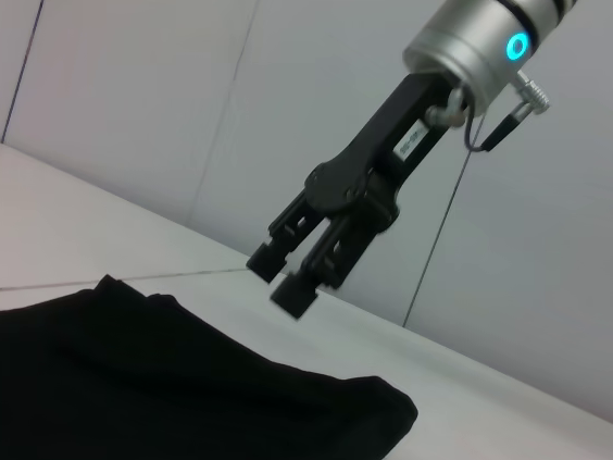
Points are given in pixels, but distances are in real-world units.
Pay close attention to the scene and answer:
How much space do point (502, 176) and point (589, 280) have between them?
0.537 feet

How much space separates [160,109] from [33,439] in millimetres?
759

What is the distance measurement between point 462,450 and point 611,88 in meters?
0.505

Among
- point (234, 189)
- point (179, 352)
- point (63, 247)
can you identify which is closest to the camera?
point (179, 352)

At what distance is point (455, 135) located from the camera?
86.7 centimetres

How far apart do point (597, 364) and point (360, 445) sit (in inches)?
18.92

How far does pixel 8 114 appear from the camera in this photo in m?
1.128

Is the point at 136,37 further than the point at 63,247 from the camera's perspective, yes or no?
Yes

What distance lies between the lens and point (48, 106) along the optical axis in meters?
1.105

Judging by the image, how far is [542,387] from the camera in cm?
82.5

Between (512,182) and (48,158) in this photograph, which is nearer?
(512,182)

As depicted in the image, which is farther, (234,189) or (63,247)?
(234,189)

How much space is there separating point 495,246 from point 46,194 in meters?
0.599

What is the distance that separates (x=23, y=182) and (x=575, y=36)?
29.57 inches

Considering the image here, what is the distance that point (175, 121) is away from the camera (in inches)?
40.46

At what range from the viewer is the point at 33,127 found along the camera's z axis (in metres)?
1.118

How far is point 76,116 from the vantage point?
1.089 m

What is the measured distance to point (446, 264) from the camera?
874 millimetres

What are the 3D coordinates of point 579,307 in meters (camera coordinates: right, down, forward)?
(0.334, 0.094, 0.817)

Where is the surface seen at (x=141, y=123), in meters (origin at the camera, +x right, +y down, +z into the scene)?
(-0.260, -0.169, 1.048)

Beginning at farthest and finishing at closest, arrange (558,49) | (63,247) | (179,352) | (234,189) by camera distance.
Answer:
(234,189), (558,49), (63,247), (179,352)

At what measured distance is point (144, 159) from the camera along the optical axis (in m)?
1.051

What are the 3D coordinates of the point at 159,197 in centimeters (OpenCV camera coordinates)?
(-23.2, -5.1, 104.4)
